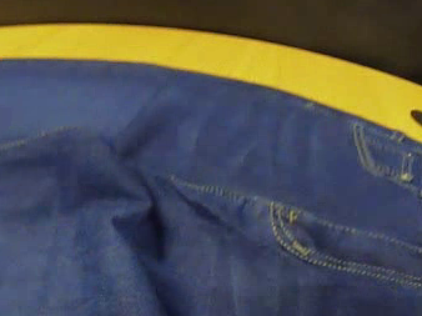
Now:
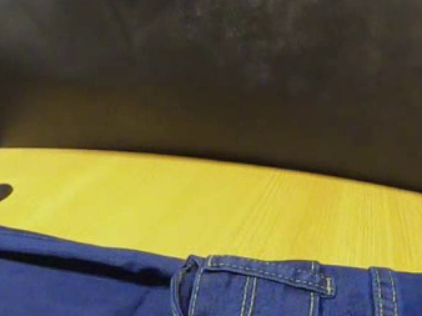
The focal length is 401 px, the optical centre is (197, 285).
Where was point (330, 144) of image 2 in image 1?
[106, 4]
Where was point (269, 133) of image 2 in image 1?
[64, 3]
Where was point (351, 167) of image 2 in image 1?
[123, 19]
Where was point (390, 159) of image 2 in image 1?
[150, 9]
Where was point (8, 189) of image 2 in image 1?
out of view
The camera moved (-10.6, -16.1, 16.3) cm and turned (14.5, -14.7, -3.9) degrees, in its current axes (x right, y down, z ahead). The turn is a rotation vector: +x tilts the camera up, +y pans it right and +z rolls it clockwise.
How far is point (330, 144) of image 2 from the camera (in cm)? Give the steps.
In image 1: (106, 4)
Lens distortion: too large to triangulate
Estimated depth ≈ 35.5 cm
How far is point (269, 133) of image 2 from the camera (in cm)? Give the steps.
In image 1: (64, 3)
Lens distortion: too large to triangulate
Estimated depth ≈ 36.7 cm
